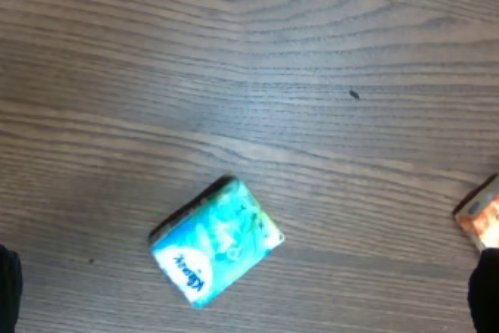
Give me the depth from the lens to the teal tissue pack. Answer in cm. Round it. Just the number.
31
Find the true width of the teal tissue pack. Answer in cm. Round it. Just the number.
7
